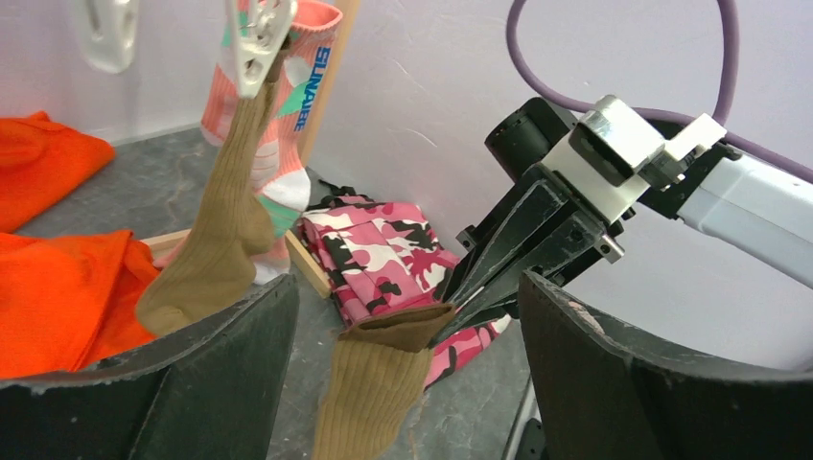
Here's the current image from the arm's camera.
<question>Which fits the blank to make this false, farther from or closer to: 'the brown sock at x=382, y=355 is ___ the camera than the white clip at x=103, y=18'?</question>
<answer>closer to</answer>
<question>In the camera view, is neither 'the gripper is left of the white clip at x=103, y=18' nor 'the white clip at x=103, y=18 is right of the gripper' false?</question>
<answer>no</answer>
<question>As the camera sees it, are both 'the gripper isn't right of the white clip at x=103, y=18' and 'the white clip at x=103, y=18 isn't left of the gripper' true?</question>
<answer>no</answer>
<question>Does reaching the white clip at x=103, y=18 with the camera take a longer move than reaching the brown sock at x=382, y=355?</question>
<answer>no</answer>
